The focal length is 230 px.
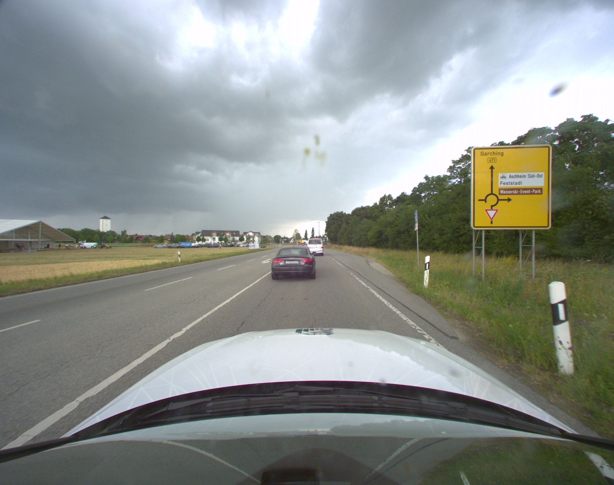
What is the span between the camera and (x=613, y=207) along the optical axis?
997 centimetres

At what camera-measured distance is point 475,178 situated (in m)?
8.21

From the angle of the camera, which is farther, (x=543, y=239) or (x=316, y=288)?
(x=543, y=239)

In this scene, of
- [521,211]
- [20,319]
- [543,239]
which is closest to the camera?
[20,319]

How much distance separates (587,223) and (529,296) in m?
8.82

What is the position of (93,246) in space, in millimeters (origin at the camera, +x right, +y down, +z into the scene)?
(-75034, 1716, 79196)

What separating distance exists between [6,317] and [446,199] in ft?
103

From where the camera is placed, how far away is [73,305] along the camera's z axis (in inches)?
237

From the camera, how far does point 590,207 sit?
1058cm

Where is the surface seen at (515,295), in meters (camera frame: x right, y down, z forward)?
(5.68, 1.49, 6.39)

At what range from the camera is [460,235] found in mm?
19873

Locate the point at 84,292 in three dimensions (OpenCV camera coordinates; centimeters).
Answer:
(-766, 171, 775)

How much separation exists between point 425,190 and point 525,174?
130 feet

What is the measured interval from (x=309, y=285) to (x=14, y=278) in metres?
14.9

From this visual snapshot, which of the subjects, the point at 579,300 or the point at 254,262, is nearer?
the point at 579,300

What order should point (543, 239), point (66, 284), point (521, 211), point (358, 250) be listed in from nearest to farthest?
point (521, 211)
point (66, 284)
point (543, 239)
point (358, 250)

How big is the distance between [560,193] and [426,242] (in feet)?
41.1

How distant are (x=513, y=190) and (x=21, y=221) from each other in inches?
3743

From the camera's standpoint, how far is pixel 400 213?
2890cm

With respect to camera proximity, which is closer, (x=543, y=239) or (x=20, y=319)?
(x=20, y=319)

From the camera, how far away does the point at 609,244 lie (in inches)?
408

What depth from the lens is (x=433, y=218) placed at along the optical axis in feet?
75.6

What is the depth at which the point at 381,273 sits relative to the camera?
36.3ft
